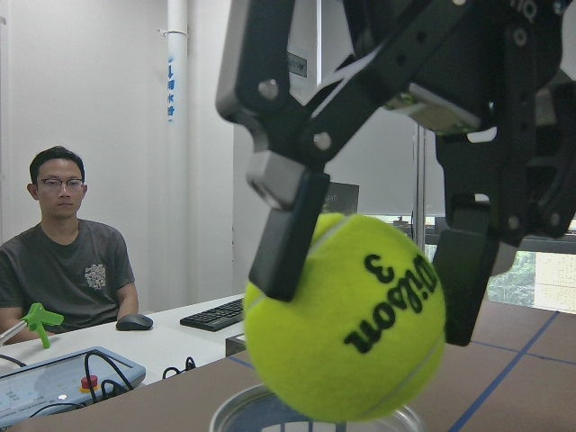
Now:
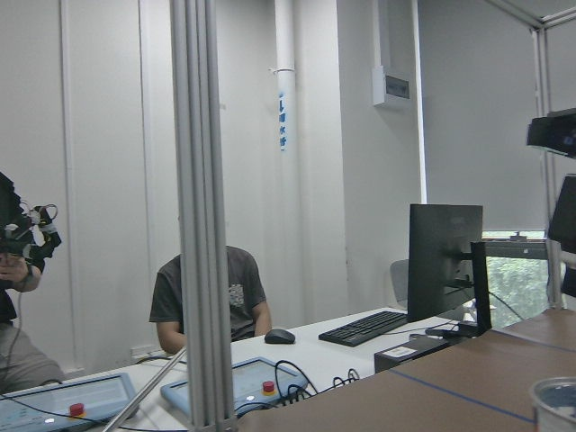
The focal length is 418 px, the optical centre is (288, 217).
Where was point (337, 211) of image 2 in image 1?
[226, 188]
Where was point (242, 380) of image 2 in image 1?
[65, 375]
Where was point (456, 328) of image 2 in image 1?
hidden
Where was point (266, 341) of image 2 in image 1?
[118, 328]
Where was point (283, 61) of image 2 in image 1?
[174, 23]
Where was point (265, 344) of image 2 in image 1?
[115, 331]
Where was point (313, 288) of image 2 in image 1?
[198, 269]
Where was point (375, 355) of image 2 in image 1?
[227, 340]
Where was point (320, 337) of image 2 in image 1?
[182, 321]
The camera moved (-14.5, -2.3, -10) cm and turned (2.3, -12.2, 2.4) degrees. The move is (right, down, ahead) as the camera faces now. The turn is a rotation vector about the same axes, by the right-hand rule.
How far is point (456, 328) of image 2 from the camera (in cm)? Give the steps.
Match in image 1: hidden, so can't triangulate
Depth by eye ≈ 141.9 cm
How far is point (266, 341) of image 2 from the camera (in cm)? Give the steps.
Match in image 1: (118, 328)
Lens distortion: small
Without the rotation = (118, 328) rotated by (-2.3, 12.2, -2.4) degrees = (218, 344)
Parallax in x = 218 - 266 = -48 px
Pixels from centre = 218 - 288 = -70 px
Depth = (focal length * move right - pixels from centre * move ahead) / parallax = (418 * (-14.5) - (-70) * (-10)) / (-48) = (-6061 - 700) / (-48) = -6761 / (-48) = 140.9 cm
